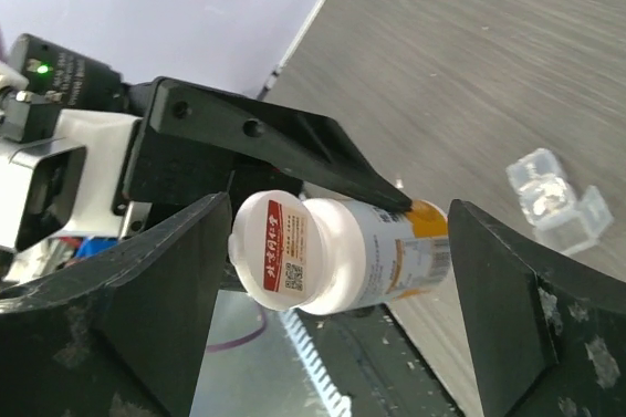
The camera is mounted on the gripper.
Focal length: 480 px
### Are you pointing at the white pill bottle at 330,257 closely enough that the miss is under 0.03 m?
no

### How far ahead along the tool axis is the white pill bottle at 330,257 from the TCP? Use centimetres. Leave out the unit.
0.6

